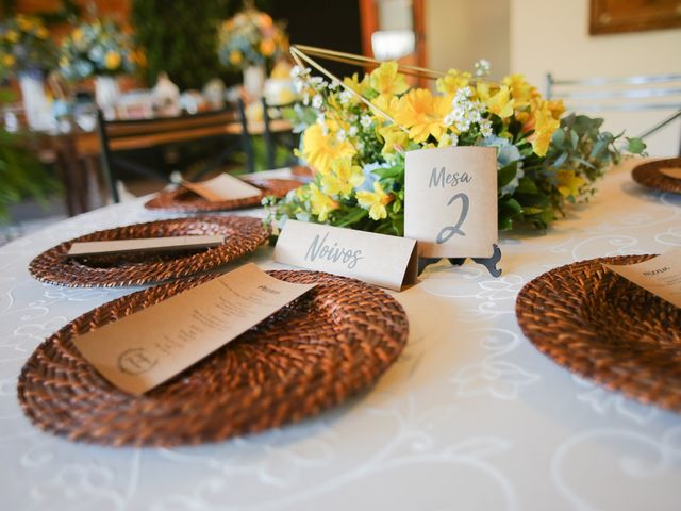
the round woven placemat near (226, 377) longest dimension ... 29.8 cm
camera depth of the kraft paper place card near (184, 327) ... 61.1 cm
the round woven placemat near (226, 377) distance to camera ... 56.8 cm
